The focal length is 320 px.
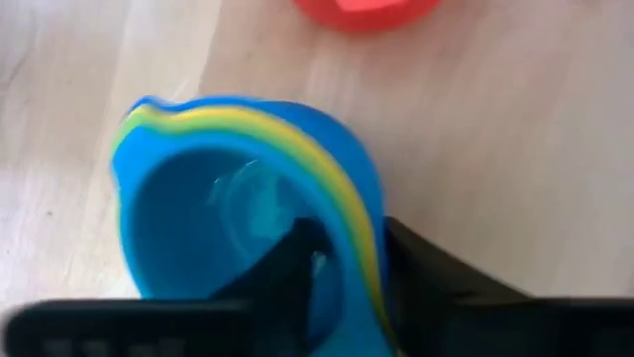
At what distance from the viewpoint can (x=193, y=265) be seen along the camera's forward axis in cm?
11.6

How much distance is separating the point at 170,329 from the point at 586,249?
12.6cm

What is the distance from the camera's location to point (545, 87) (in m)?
0.103

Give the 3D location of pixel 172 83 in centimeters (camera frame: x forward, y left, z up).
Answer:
(13.4, 6.2, 4.1)

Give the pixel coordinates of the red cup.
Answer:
(364, 10)

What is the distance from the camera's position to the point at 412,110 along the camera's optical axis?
113mm

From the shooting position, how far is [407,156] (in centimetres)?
11.4

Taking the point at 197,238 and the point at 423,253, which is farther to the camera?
the point at 197,238

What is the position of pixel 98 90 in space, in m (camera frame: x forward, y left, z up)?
(0.141, 0.098, 0.040)

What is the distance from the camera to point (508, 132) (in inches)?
4.20

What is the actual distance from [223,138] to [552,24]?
0.109 m

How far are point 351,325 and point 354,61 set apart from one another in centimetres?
8.9

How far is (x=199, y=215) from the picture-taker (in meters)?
0.121

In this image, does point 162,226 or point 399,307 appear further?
point 162,226

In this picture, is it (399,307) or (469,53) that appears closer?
(399,307)

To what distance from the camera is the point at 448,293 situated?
2.42 inches

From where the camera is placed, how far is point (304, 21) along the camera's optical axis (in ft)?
0.399
